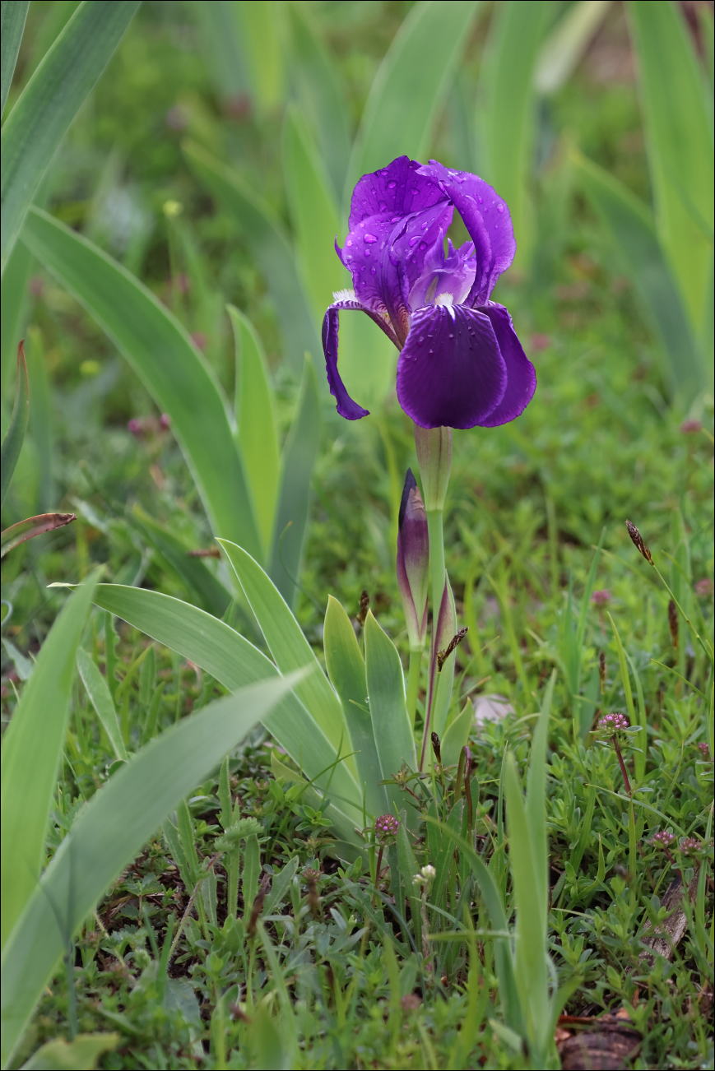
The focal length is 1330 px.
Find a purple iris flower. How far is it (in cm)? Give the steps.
Position in the image: (434, 296)
Edge pixels: (400, 156), (466, 426)
Apparent size = sqrt((466 - 400)^2 + (426 - 156)^2) = 278 px
Real size ≈ 7.8 cm
Distance from the camera = focal length * real size / apparent size = 1330 * 7.8 / 278 = 37.3 cm
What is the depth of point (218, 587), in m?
0.53
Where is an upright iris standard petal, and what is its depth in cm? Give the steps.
Position in the image: (480, 225)
Edge pixels: (460, 171), (493, 288)
Apparent size = sqrt((493 - 460)^2 + (288 - 171)^2) = 122 px
Real size ≈ 3.4 cm
Distance from the camera = focal length * real size / apparent size = 1330 * 3.4 / 122 = 37.1 cm
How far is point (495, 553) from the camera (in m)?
0.59
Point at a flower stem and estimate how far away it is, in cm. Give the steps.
Position in the image: (436, 560)
Edge pixels: (434, 631), (435, 510)
Apparent size = sqrt((435 - 434)^2 + (631 - 510)^2) = 121 px
Real size ≈ 3.6 cm
Distance from the camera = focal length * real size / apparent size = 1330 * 3.6 / 121 = 39.6 cm
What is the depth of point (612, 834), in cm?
41.8
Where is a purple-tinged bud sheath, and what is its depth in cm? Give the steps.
Position in the image: (414, 561)
Edge pixels: (410, 469), (416, 649)
Apparent size = sqrt((416 - 410)^2 + (649 - 469)^2) = 180 px
Real size ≈ 5.4 cm
Distance from the camera = focal length * real size / apparent size = 1330 * 5.4 / 180 = 39.9 cm
